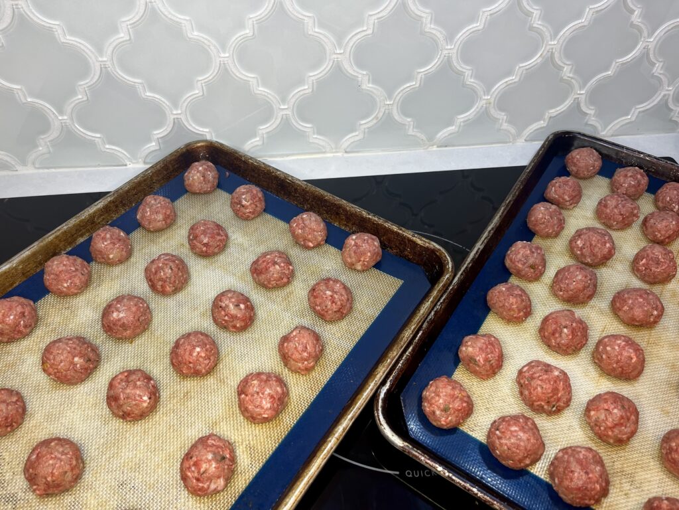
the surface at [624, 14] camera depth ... 61.7 cm
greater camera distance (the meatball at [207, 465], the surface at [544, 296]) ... the surface at [544, 296]
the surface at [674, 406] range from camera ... 52.0 cm
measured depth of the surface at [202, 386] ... 53.2 cm
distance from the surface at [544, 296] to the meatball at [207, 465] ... 27.9 cm
